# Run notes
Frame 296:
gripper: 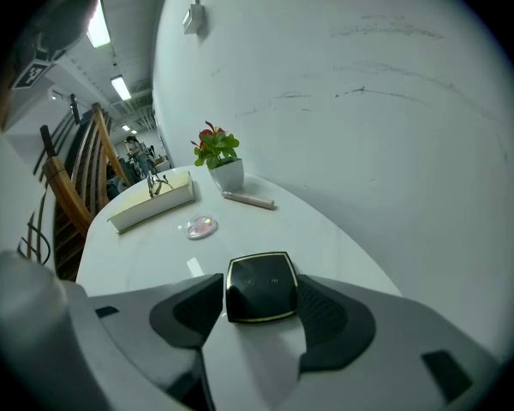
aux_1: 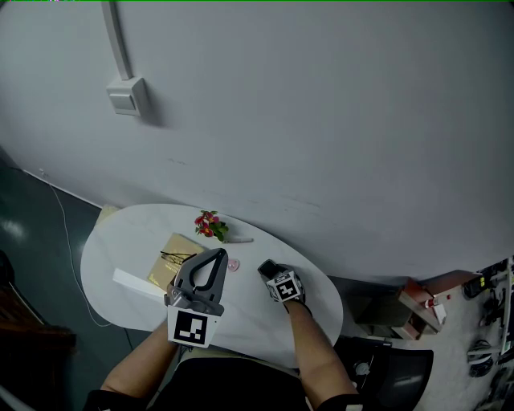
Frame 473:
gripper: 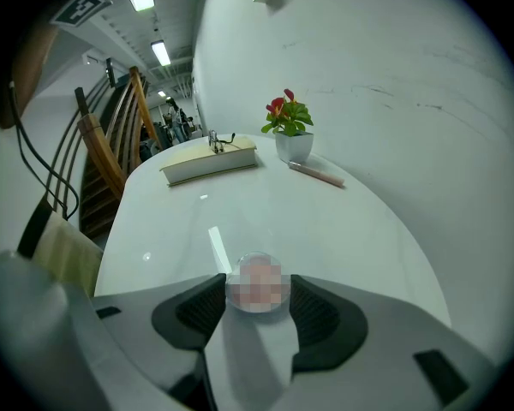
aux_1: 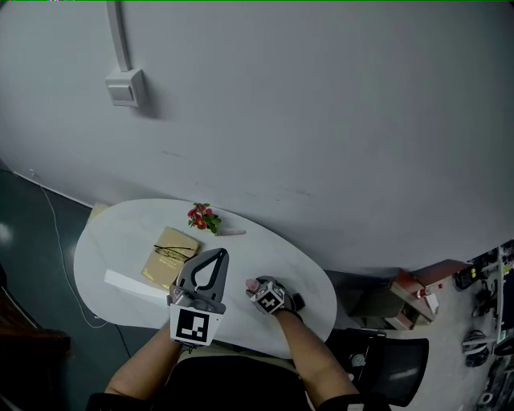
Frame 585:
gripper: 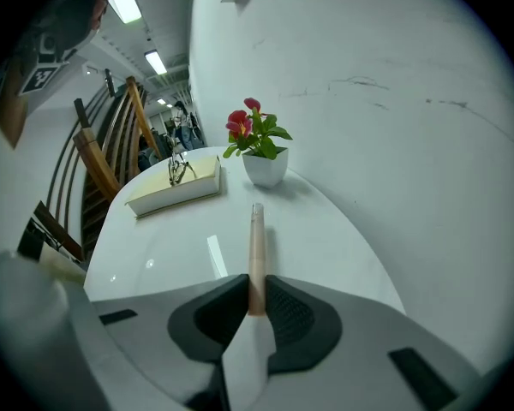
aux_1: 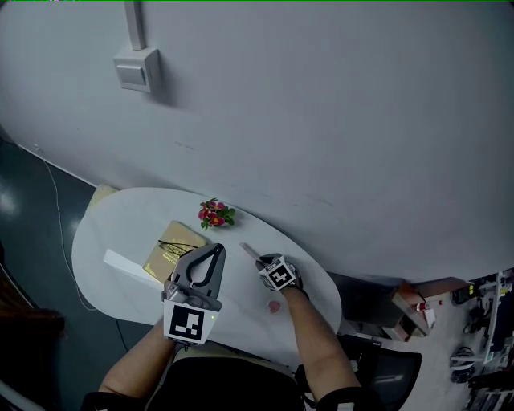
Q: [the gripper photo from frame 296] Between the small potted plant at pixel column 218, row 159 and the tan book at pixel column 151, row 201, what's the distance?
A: Roughly 181 millimeters.
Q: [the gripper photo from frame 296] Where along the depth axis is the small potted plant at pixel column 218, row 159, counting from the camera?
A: Somewhere near 251 millimeters.
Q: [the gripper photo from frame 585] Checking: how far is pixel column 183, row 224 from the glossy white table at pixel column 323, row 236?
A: Somewhere around 225 millimeters.
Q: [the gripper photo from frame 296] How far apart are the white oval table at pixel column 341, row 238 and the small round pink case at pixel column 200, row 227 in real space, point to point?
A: I'd say 222 millimeters.
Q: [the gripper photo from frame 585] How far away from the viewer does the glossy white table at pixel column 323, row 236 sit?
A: The camera is 159 millimeters from the glossy white table at pixel column 323, row 236.
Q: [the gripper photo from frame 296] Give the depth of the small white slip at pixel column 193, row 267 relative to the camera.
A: That's 148 millimeters.
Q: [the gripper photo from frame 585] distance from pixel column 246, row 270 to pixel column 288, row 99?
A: Straight line: 307 millimeters.
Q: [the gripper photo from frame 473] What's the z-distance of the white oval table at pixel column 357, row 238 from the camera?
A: Roughly 139 millimeters.
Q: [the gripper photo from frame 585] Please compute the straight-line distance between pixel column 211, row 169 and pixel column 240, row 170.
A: ~104 millimeters
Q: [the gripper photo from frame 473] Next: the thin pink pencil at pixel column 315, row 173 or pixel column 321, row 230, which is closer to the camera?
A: Pixel column 321, row 230, it seems.
